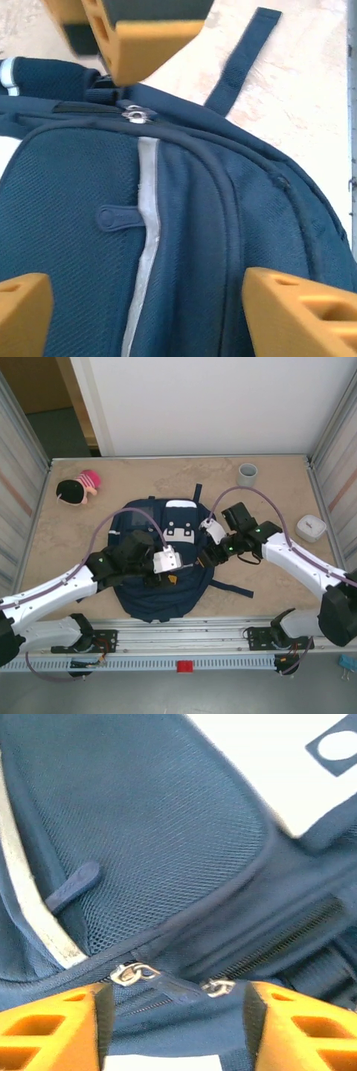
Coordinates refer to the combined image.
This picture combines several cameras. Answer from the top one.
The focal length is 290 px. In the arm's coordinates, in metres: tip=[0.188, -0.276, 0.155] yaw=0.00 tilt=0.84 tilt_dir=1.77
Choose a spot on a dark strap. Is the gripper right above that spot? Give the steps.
Dark strap: at (242, 56)
Going straight down, the gripper lands at: (162, 286)
Gap right in the image ≈ 0.061 m
Gap up in the image ≈ 0.203 m
Image right, in the arm's axes = (cos(yaw), sin(yaw)) = (cos(0.00), sin(0.00)) = (1.000, 0.000)
Image up, in the arm's axes = (-sin(yaw), cos(yaw)) = (0.000, 1.000)
Move = gap right × image right + gap up × image up = 0.061 × (1.000, 0.000) + 0.203 × (0.000, 1.000) = (0.061, 0.203) m
Target = tip + move = (0.188, -0.276) + (0.061, 0.203) = (0.249, -0.073) m
Distance to move = √(0.061² + 0.203²) = 0.212 m
Lined up (within 0.02 m)? 0.212 ≥ 0.02, so no
